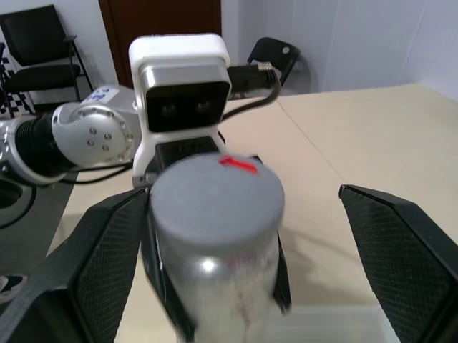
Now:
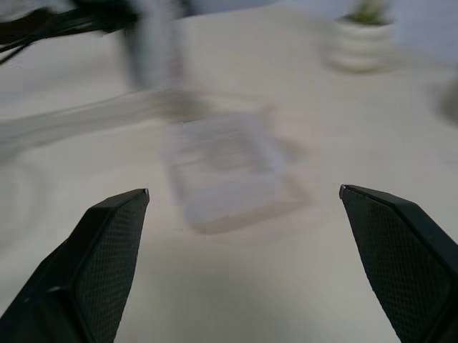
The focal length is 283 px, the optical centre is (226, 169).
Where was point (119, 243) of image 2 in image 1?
on the gripper
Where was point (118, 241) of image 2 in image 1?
on the gripper
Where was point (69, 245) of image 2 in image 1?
on the gripper
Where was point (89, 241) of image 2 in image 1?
on the gripper
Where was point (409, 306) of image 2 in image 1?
on the gripper
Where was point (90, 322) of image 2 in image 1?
on the gripper
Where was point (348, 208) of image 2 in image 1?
on the gripper
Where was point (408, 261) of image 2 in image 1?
on the gripper
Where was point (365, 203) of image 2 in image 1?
on the gripper
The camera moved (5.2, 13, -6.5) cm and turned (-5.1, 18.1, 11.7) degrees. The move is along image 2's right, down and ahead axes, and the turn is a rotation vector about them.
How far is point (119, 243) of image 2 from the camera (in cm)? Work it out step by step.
Same point in image 1: it moves with the camera, so can't triangulate
Depth by eye ≈ 7.4 cm
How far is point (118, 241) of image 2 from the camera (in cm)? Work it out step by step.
Same point in image 1: it moves with the camera, so can't triangulate
Depth by eye ≈ 7.3 cm
